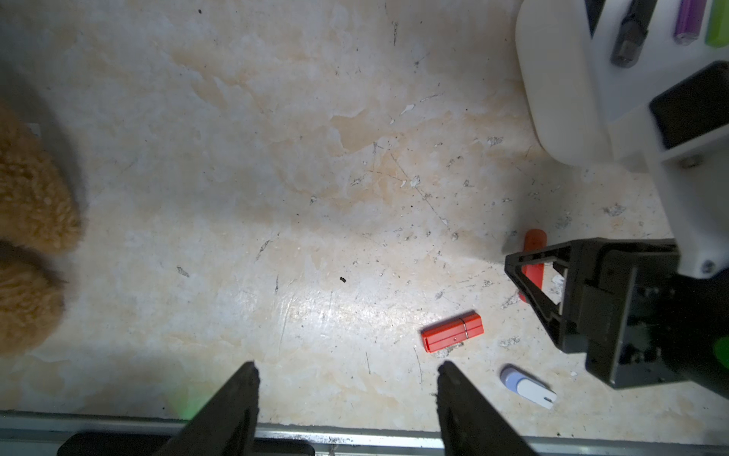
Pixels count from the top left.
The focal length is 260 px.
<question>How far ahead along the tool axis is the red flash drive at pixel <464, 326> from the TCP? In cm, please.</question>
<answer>about 10.4 cm</answer>
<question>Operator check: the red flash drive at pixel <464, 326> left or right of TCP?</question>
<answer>right</answer>
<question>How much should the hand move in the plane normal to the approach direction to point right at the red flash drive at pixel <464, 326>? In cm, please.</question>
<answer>right: 9.5 cm and down: 8.9 cm</answer>
